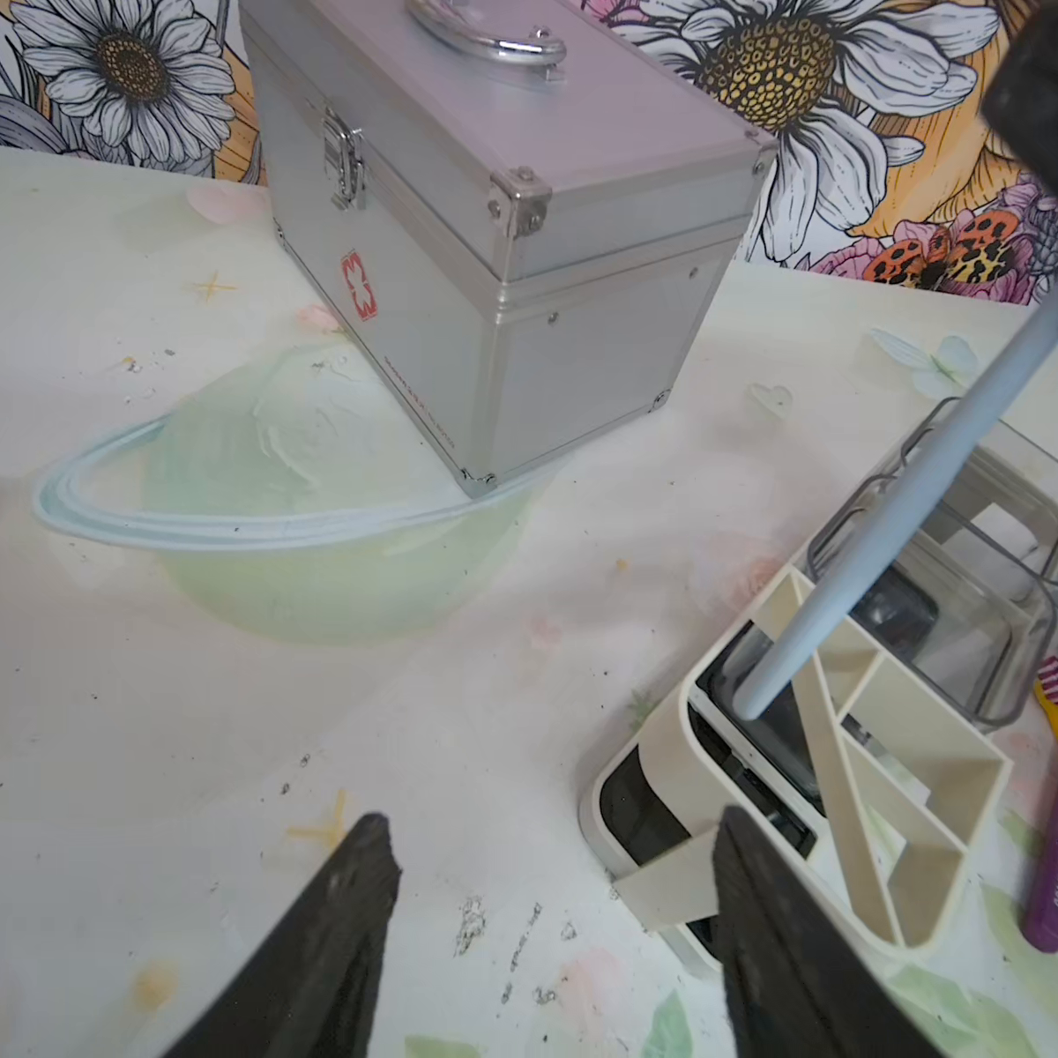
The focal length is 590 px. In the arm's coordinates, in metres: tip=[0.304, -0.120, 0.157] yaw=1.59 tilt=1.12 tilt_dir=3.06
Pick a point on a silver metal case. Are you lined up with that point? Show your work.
Silver metal case: at (515, 192)
Going straight down, the gripper lands at: (476, 927)
Offset right in the picture ≈ -0.014 m (measured parallel to the ground, though from here the point appears right of the landing spot)
Offset up in the picture ≈ 0.187 m
Picture right, in the arm's axes = (cos(yaw), sin(yaw)) = (cos(1.59), sin(1.59)) = (-0.019, 1.000)
Picture up, in the arm's axes = (-sin(yaw), cos(yaw)) = (-1.000, -0.019)
Move = offset right × picture right + offset up × picture up = -0.014 × (-0.019, 1.000) + 0.187 × (-1.000, -0.019) = (-0.187, -0.018) m
New position = tip + move = (0.304, -0.120) + (-0.187, -0.018) = (0.117, -0.138) m
Distance to move = √((-0.187)² + (-0.018)²) = 0.188 m
Lined up (within 0.02 m)? 0.188 ≥ 0.02, so no
